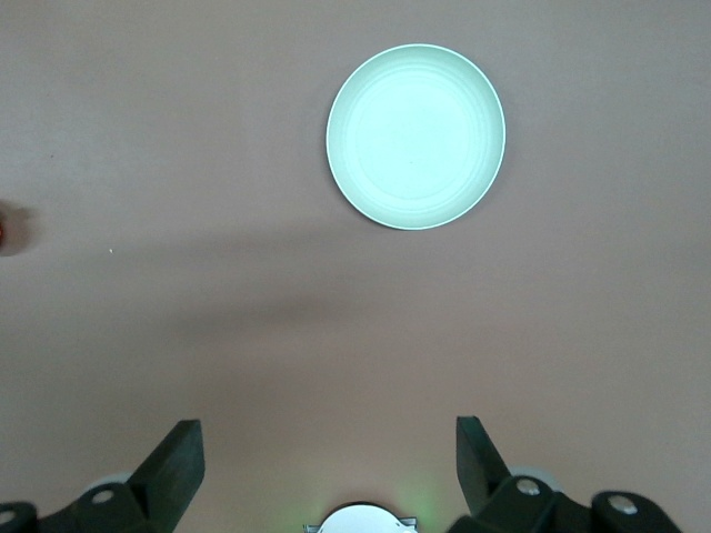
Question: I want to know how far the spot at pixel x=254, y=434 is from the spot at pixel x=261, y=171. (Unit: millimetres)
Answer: Approx. 400 millimetres

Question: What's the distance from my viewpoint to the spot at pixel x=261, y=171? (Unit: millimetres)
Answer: Approx. 569 millimetres

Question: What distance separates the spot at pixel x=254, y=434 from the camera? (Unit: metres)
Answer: Approx. 0.664 metres

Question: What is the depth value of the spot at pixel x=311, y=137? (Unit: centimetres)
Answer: Approx. 55.9 centimetres

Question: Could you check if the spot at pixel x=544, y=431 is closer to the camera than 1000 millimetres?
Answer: Yes

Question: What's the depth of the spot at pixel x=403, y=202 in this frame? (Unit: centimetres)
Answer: Approx. 57.5 centimetres

